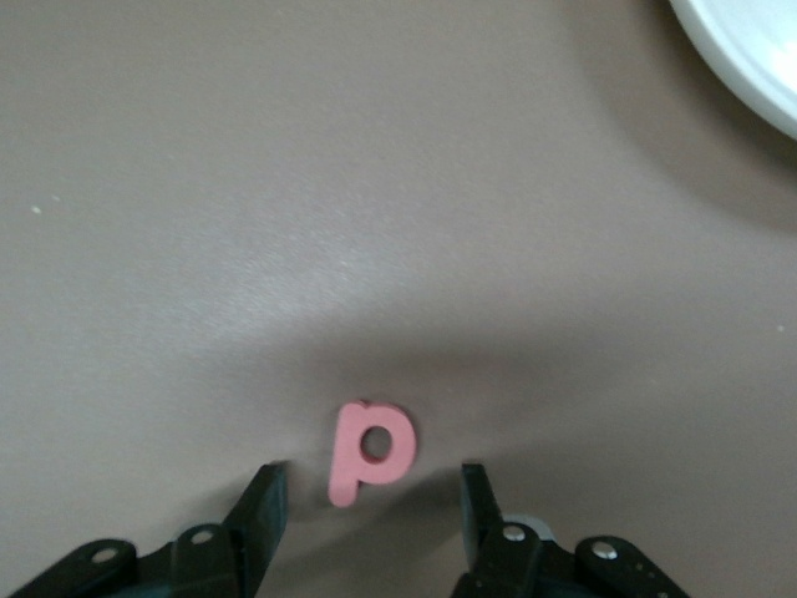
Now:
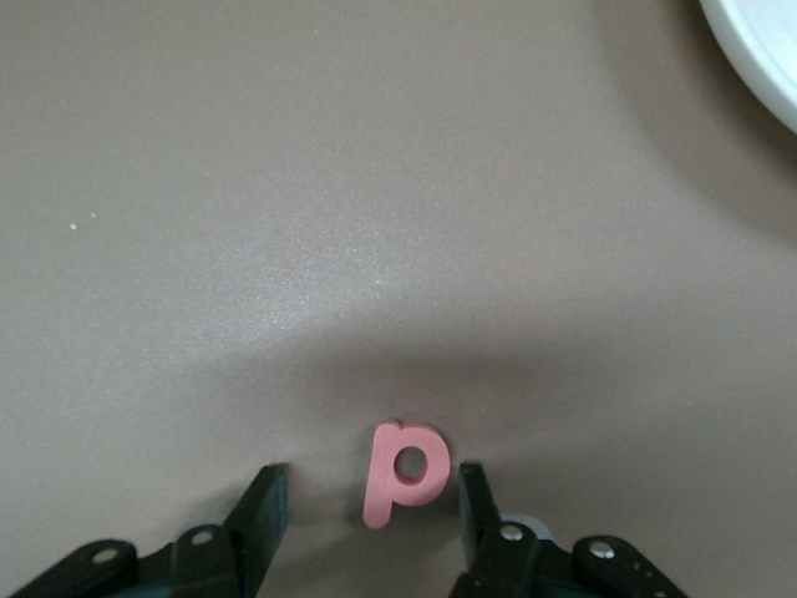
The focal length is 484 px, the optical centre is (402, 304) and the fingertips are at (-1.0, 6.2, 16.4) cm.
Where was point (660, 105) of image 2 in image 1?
[639, 103]
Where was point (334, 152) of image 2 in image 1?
[300, 135]
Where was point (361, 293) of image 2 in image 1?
[328, 275]
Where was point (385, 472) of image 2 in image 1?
[350, 451]
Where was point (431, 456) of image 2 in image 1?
[396, 435]
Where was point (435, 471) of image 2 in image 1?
[400, 450]
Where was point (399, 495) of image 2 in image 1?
[364, 473]
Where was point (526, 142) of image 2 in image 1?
[503, 138]
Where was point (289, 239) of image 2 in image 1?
[255, 222]
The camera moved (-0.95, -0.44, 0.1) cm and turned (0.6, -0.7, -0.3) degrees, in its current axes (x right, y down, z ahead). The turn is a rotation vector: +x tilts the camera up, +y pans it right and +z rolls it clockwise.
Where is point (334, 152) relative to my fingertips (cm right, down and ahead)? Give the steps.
Match in image 1: (300, 135)
Lens distortion: small
Without the rotation = (300, 135) rotated by (-0.6, 0.7, 0.3) degrees = (307, 141)
Shift in x = 307 - 334 = -27 px
Pixels from centre = 307 - 402 = -95 px
Depth = (focal length · move right - pixels from centre · move ahead) / shift = (484 · (-0.95) - (-95) · 0.1) / (-27) = (-459.8 - (-9.5)) / (-27) = -450.3 / (-27) = 16.7 cm
Right of the camera = (x - centre x) · depth / focal length = (334 - 402) · 16.7 / 484 = -2.3 cm
Down from the camera = (y - centre y) · depth / focal length = (152 - 304) · 16.7 / 484 = -5.2 cm
From the fingertips = (right, down, depth) - fingertips = (-2.3, -5.2, 16.7) - (-1.0, 6.2, 16.4) = (-1.3, -11.4, 0.3) cm
If I closed now, would that point be between the fingertips? no
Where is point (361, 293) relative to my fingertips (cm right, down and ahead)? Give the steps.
Match in image 1: (328, 275)
Lens distortion: small
Without the rotation = (328, 275) rotated by (-0.6, 0.7, 0.3) degrees = (334, 280)
Shift in x = 334 - 361 = -27 px
Pixels from centre = 334 - 402 = -68 px
Depth = (focal length · move right - pixels from centre · move ahead) / shift = (484 · (-0.95) - (-68) · 0.1) / (-27) = (-459.8 - (-6.8)) / (-27) = -453 / (-27) = 16.8 cm
Right of the camera = (x - centre x) · depth / focal length = (361 - 402) · 16.8 / 484 = -1.4 cm
Down from the camera = (y - centre y) · depth / focal length = (293 - 304) · 16.8 / 484 = -0.4 cm
From the fingertips = (right, down, depth) - fingertips = (-1.4, -0.4, 16.8) - (-1.0, 6.2, 16.4) = (-0.4, -6.6, 0.4) cm
If I closed now, would that point be between the fingertips? no
